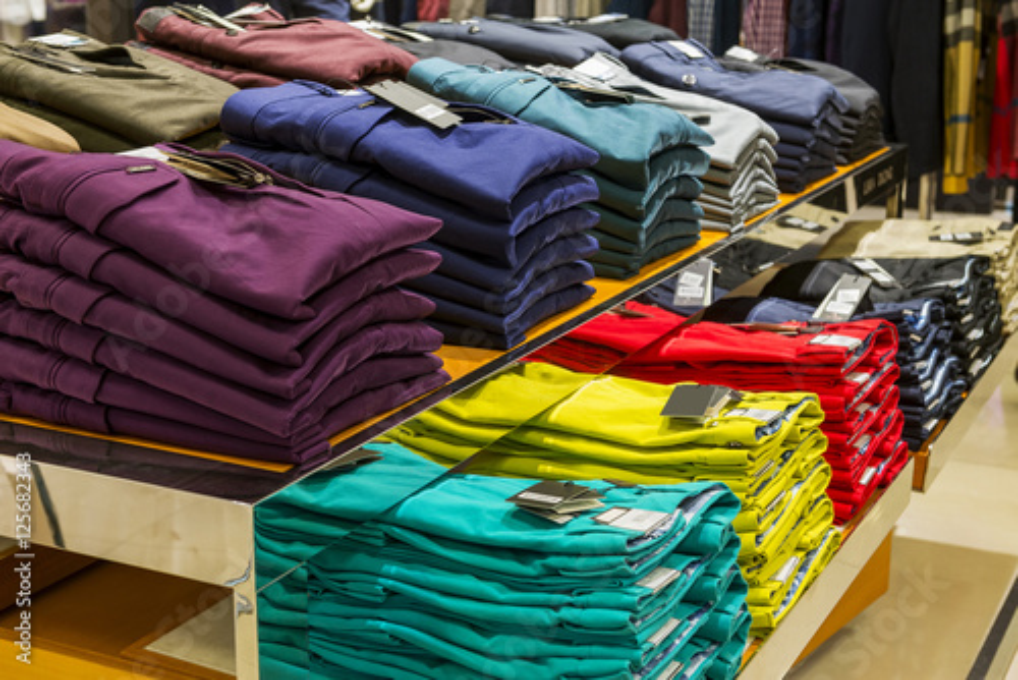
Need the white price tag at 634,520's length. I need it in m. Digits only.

0.06

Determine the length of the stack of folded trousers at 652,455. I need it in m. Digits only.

0.39

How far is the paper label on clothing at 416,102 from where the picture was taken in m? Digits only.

1.65

